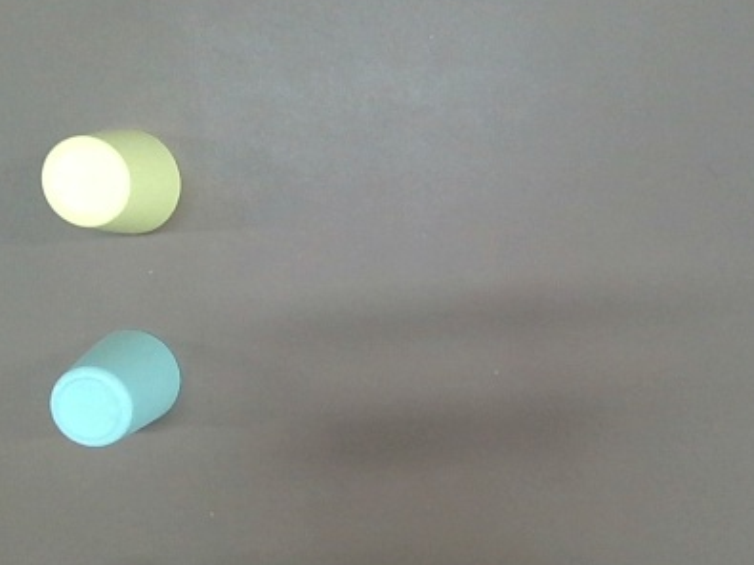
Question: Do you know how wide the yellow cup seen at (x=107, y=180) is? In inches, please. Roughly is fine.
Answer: Best guess: 3 inches.

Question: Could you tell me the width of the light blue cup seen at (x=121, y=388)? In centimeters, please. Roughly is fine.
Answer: Best guess: 6 centimeters.

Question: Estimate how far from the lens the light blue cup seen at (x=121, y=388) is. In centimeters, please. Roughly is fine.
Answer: 49 centimeters.

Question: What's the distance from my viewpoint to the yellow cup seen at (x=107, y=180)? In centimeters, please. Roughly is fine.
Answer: Somewhere near 47 centimeters.

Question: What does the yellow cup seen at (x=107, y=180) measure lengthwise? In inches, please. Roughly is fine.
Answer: Around 4 inches long.

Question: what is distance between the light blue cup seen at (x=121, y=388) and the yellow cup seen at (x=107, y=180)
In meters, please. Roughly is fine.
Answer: roughly 0.14 meters

